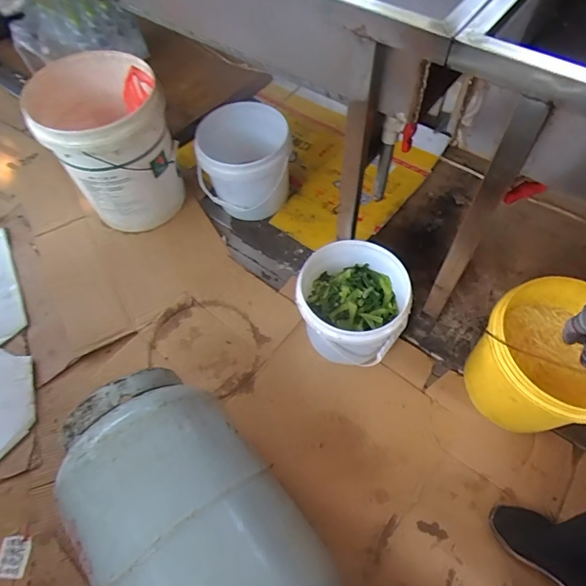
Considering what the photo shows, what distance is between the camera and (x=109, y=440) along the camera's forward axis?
650 mm

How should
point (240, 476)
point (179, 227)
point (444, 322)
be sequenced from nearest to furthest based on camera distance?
point (240, 476)
point (444, 322)
point (179, 227)

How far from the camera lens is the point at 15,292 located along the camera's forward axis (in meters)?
1.146

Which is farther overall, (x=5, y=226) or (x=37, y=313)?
(x=5, y=226)

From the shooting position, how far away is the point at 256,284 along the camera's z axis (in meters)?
1.152

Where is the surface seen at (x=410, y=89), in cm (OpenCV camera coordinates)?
(17.9, -31.1, 65.2)

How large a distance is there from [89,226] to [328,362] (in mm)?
799

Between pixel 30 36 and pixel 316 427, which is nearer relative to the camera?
pixel 316 427

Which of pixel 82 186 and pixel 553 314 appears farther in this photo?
pixel 82 186

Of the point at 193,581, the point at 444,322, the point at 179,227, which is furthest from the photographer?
the point at 179,227

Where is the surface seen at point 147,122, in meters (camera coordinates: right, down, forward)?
(-0.331, -0.388, 0.977)

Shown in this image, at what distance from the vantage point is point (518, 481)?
900mm

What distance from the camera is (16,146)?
1.423 m

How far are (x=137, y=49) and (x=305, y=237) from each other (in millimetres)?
1083

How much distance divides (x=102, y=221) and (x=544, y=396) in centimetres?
116.9

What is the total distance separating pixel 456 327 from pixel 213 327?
614mm

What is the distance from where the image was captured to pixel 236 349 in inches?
41.79

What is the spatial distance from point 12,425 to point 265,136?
918mm

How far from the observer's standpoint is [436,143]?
136.7cm

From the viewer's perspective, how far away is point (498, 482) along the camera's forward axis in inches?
35.43

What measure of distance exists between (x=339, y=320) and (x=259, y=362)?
23.9 centimetres

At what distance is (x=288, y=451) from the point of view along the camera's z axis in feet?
2.994

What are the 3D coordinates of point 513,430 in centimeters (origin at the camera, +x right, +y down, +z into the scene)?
(48.6, 30.3, 94.6)
